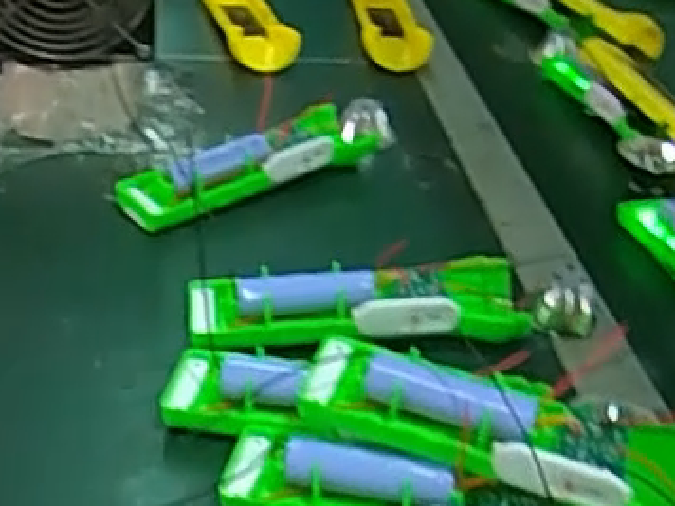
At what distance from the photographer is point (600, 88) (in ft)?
2.536

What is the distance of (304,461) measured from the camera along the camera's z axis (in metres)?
0.434

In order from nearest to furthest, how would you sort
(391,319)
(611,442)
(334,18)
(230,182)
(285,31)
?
(611,442) → (391,319) → (230,182) → (285,31) → (334,18)

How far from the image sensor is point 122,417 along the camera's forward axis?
0.497m

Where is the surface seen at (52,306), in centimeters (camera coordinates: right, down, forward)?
(-14.7, 2.7, 56.5)

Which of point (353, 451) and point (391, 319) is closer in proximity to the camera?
point (353, 451)

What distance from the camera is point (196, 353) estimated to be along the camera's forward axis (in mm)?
500

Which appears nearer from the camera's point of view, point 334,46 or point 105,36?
point 105,36

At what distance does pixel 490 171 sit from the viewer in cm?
72.6

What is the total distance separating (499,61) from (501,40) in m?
0.021

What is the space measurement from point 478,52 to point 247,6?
277 millimetres

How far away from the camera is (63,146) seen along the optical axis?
680mm

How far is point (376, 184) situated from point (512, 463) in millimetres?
299

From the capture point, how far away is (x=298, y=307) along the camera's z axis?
1.723ft

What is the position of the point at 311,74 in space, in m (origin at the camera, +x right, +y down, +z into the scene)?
(-0.019, -0.135, 0.822)

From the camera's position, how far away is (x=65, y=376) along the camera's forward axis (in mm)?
526

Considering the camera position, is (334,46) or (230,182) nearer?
(230,182)

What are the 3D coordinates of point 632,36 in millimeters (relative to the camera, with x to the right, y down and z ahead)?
(245, -180, 901)

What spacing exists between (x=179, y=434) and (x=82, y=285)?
0.133 m

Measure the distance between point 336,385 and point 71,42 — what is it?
339mm

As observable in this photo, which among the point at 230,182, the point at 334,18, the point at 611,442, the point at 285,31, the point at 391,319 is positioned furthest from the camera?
the point at 334,18

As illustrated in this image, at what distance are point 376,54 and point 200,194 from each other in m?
0.266

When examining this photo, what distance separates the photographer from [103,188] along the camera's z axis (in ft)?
2.118
